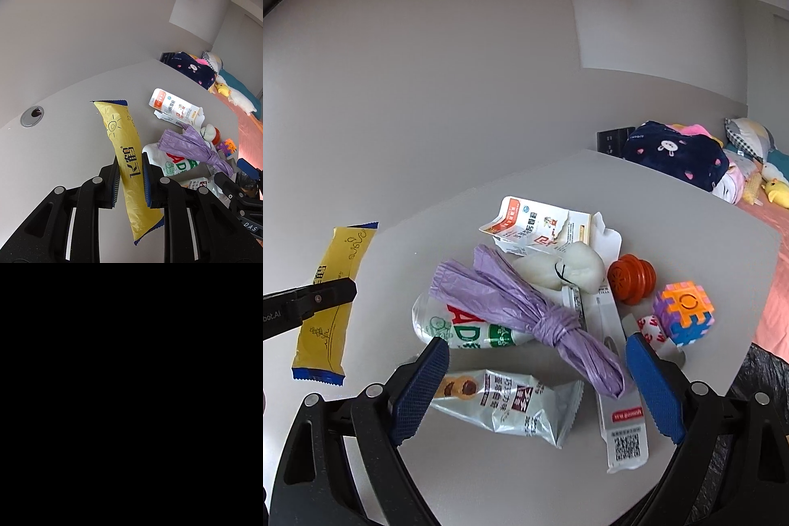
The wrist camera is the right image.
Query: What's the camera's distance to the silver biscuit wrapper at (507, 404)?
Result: 15.0 centimeters.
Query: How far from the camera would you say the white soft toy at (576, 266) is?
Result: 18.8 centimeters.
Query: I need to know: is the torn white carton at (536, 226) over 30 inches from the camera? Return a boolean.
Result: False
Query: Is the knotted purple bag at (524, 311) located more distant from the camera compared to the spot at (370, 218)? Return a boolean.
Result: False
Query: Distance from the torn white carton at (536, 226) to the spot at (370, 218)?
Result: 30.5 centimeters.
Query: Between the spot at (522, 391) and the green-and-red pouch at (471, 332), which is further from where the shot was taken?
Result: The green-and-red pouch at (471, 332).
